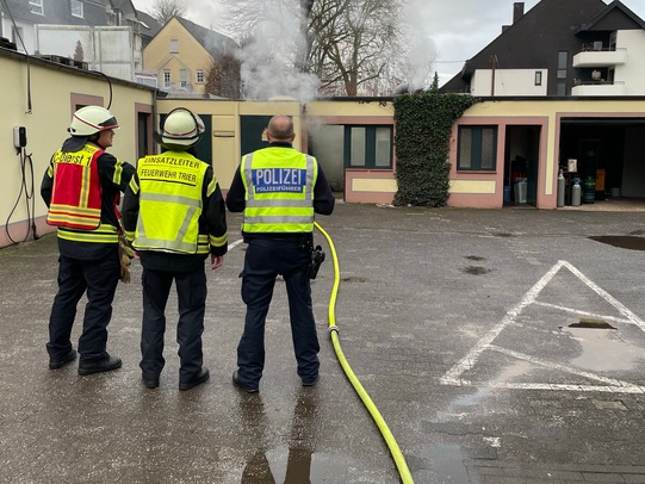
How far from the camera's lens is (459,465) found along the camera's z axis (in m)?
3.40

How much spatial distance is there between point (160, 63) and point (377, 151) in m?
12.7

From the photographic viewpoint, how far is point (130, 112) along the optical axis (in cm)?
1500

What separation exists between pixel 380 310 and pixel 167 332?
222 centimetres

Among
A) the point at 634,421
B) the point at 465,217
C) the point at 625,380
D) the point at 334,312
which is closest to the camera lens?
the point at 634,421

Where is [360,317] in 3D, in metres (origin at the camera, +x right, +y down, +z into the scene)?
(0.39, 0.77, 6.34)

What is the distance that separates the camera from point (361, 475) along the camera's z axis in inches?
130

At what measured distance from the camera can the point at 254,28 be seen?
1758 cm

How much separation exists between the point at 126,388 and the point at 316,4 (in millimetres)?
17242

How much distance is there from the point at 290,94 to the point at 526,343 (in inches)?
545

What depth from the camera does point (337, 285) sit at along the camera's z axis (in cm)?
732

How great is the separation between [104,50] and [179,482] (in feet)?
51.6

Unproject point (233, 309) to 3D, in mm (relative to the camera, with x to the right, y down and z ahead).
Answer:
(-937, 704, 6614)

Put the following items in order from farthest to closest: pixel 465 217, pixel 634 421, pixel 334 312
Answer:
pixel 465 217 > pixel 334 312 > pixel 634 421

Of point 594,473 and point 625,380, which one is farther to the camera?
point 625,380

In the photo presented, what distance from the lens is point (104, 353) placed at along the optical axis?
4751 millimetres

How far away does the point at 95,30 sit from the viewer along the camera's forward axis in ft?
54.1

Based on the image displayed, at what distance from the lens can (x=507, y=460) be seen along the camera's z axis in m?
3.45

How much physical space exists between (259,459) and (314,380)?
1074 millimetres

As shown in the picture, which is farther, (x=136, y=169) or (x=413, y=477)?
(x=136, y=169)

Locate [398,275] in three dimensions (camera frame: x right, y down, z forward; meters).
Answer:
(1.05, 0.46, 8.47)

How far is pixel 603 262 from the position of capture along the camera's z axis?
9590 mm

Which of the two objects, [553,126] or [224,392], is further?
[553,126]
